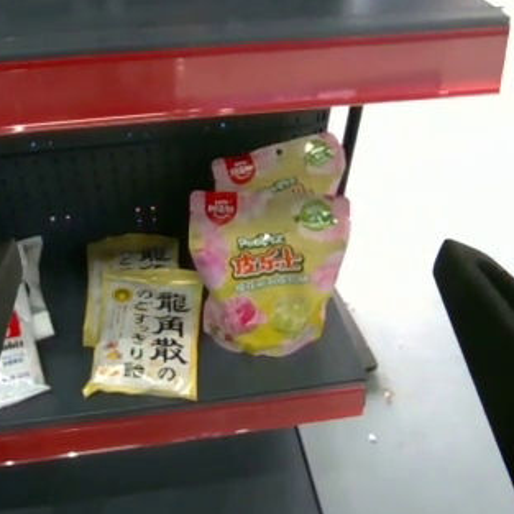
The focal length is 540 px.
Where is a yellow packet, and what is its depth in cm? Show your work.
Position in the image: (146, 317)
Endpoints: (100, 331), (197, 336)
Size in the image = √((197 - 100)² + (336 - 331)²) = 97 px
Real size ≈ 12.1 cm
Depth = focal length × real size / size in the image = 540 × 12.1 / 97 = 67.4 cm
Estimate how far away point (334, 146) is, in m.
0.652
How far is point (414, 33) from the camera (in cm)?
32.7
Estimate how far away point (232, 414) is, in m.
0.644
